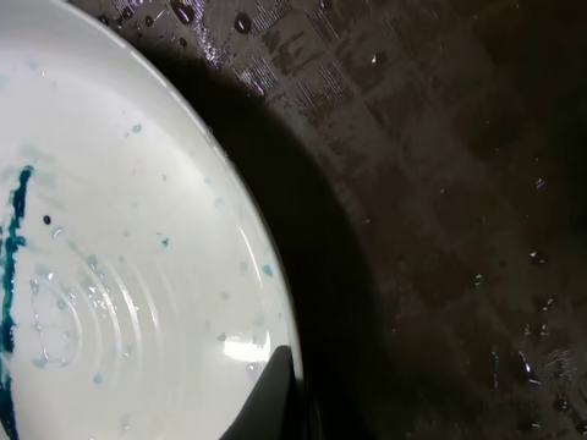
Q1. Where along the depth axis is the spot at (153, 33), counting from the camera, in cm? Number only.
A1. 9.8

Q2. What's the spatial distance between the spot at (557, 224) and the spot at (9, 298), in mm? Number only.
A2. 154

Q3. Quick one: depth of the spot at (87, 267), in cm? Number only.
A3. 11.5

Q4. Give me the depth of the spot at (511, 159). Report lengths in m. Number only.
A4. 0.080

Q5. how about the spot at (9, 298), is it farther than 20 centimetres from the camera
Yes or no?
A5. no

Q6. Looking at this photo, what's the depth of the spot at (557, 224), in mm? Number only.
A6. 79

